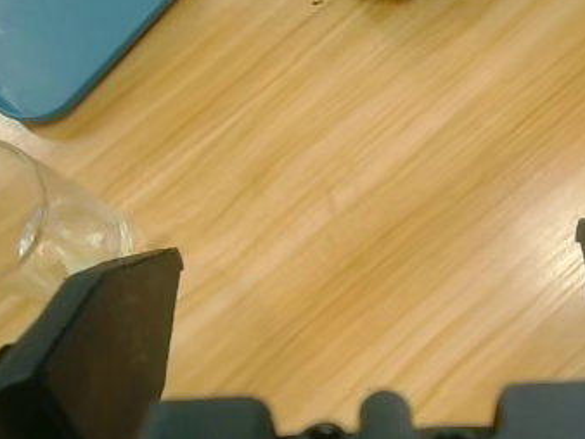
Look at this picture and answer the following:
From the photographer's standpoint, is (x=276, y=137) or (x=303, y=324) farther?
(x=276, y=137)

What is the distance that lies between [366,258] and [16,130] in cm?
24.2

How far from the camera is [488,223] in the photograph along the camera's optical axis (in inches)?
11.61

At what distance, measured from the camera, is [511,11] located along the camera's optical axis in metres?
0.326

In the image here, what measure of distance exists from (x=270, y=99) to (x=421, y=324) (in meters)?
0.171

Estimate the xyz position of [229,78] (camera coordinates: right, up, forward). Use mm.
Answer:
(-38, 89, 354)

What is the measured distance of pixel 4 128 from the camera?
0.377m

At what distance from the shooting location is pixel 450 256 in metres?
0.295

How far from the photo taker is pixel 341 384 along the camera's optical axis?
0.290 meters

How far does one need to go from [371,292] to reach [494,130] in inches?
4.94

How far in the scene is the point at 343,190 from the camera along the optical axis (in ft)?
1.048

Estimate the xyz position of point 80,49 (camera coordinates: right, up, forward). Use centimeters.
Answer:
(-13.4, 10.8, 37.8)

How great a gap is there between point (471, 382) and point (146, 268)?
0.224 metres

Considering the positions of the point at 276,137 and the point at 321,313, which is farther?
the point at 276,137

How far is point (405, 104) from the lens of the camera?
325 millimetres

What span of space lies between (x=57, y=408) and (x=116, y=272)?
29mm

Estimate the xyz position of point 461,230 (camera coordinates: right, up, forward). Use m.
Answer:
(0.100, -0.006, 0.298)

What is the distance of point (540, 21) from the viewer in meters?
0.320

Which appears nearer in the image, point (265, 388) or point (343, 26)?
point (265, 388)

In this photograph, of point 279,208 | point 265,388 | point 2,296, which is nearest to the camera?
point 265,388

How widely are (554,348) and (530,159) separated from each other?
0.375 ft

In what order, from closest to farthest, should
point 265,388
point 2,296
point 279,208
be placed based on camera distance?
1. point 265,388
2. point 279,208
3. point 2,296

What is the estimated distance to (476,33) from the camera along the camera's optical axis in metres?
0.327
